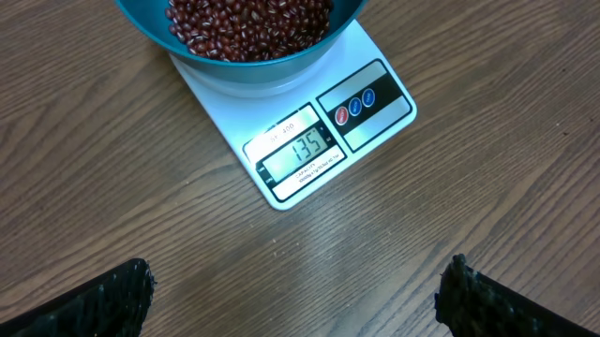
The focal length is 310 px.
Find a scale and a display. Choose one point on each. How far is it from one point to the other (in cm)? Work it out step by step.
Scale: at (303, 123), depth ≈ 24.9 cm
Display: at (307, 146), depth ≈ 24.8 cm
Gap in the image plane ≈ 1.9 cm
Depth gap = 24.9 - 24.8 = 0.1 cm
Distance = √(gap in the image plane² + depth gap²) = √(1.9² + 0.1²) = 1.9 cm
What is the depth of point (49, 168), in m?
0.249
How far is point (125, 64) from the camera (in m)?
0.268
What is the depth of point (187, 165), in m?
0.257
